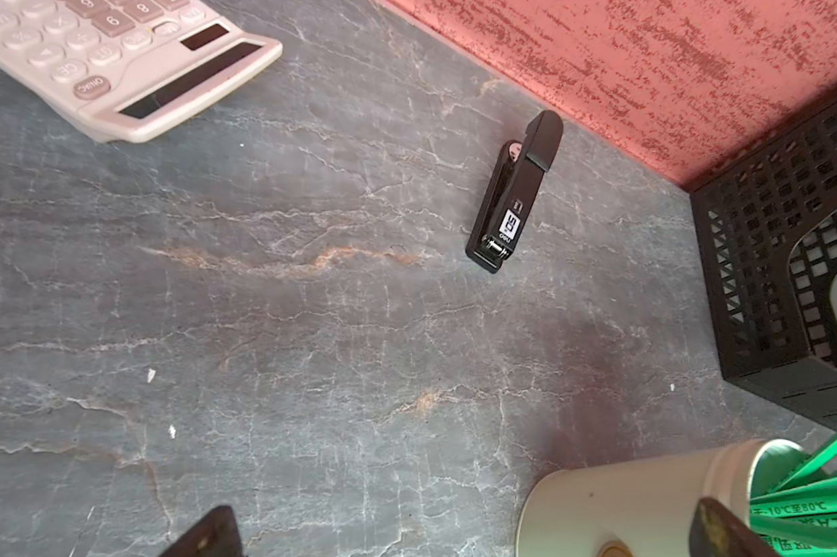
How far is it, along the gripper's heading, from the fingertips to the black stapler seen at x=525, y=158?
12.7 inches
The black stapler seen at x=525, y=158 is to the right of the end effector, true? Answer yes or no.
yes
